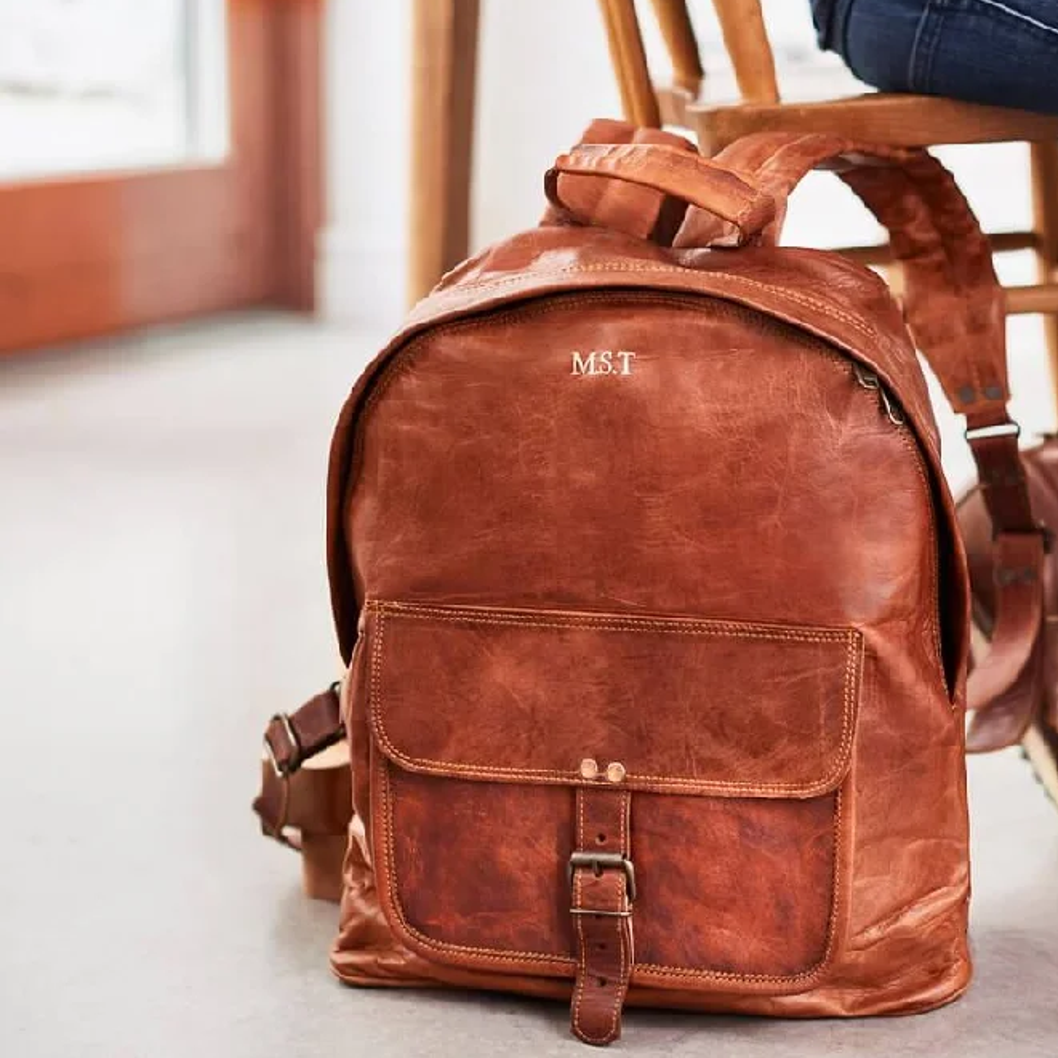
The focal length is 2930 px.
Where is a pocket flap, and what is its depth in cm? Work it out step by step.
Position in the image: (610, 698)
Endpoints: (370, 679), (850, 713)
Size in pixels = √((850 − 370)² + (713 − 679)²) = 481 px
Real size ≈ 21.8 cm
Distance = focal length × real size / size in pixels = 2930 × 21.8 / 481 = 132.8 cm
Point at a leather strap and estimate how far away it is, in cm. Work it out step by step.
Position in the image: (957, 364)
Endpoints: (852, 143), (1039, 705)
Size in pixels = √((1039 − 852)² + (705 − 143)²) = 592 px
Real size ≈ 30.7 cm
Distance = focal length × real size / size in pixels = 2930 × 30.7 / 592 = 151.9 cm
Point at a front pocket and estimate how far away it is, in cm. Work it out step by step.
Position in the image: (681, 761)
Endpoints: (373, 751), (844, 818)
Size in pixels = √((844 − 373)² + (818 − 751)²) = 476 px
Real size ≈ 21.7 cm
Distance = focal length × real size / size in pixels = 2930 × 21.7 / 476 = 133.6 cm
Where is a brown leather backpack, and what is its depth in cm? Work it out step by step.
Position in the image: (673, 604)
Endpoints: (577, 1033), (775, 136)
Size in pixels = √((775 − 577)² + (1033 − 136)²) = 919 px
Real size ≈ 41.8 cm
Distance = focal length × real size / size in pixels = 2930 × 41.8 / 919 = 133.3 cm
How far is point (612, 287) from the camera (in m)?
1.30
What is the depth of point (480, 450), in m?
1.32
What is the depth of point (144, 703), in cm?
181.4
